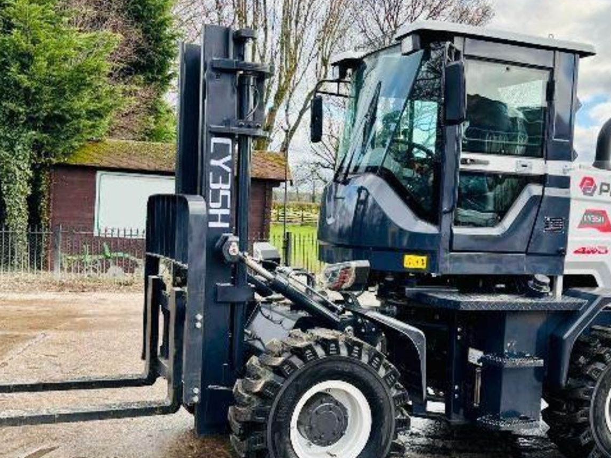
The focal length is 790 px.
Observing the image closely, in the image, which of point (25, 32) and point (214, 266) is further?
point (25, 32)

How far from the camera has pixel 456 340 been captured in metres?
5.30

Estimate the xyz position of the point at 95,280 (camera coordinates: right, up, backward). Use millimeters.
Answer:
(-4067, -996, -15254)

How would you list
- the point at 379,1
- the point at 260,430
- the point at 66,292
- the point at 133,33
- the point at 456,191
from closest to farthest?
1. the point at 260,430
2. the point at 456,191
3. the point at 66,292
4. the point at 133,33
5. the point at 379,1

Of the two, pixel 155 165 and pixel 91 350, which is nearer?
pixel 91 350

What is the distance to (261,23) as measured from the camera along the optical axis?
29190mm

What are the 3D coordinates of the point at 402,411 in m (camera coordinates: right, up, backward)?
(0.56, -1.05, -4.54)

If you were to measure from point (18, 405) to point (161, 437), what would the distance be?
1.60 m

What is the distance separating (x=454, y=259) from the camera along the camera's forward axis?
5.04 meters

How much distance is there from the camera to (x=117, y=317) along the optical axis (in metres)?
11.7

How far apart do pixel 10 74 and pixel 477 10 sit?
24517mm

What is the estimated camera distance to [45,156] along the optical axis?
1603cm

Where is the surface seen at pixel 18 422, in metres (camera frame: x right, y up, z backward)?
(-1.56, -1.05, -4.27)

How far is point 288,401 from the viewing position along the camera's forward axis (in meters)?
4.25

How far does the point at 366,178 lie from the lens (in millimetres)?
5230

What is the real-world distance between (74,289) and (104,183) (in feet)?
8.94

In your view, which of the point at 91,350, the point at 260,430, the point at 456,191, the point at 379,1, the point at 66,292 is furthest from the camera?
the point at 379,1

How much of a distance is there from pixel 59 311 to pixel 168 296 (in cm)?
773

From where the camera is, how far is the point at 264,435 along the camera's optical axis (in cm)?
421

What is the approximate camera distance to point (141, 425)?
20.2 feet

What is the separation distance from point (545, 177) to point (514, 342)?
3.65 ft

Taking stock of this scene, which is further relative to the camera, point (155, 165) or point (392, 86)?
point (155, 165)

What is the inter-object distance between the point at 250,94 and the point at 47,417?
218 cm
